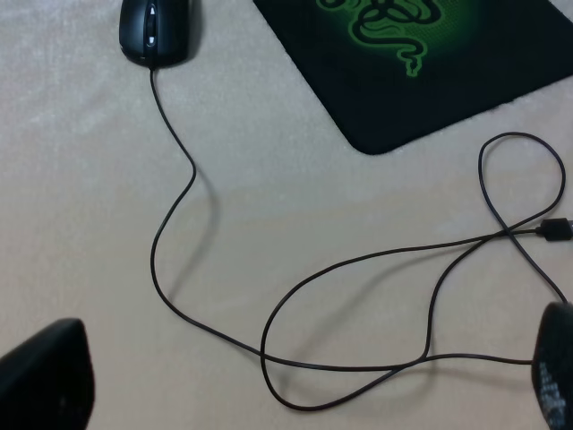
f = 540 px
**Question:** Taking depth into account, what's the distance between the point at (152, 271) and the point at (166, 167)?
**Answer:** ~8.6 centimeters

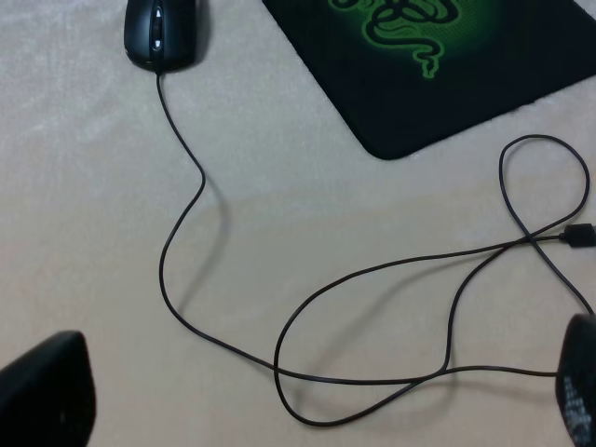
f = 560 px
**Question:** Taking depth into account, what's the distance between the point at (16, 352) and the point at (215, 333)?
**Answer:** ~11.9 centimeters

